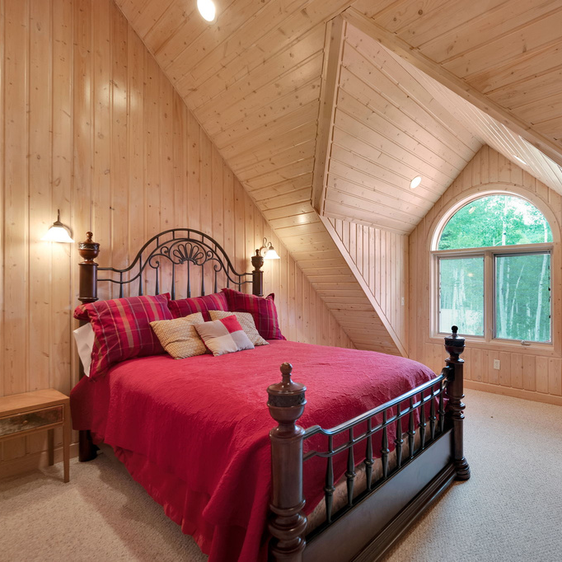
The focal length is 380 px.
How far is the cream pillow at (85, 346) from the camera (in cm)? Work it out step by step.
Opposite edges: (75, 328), (88, 376)
Real size ≈ 32.7 cm
Size in the image = √((88 - 75)² + (376 - 328)²) = 50 px
Distance = focal length × real size / size in the image = 380 × 32.7 / 50 = 248.5 cm
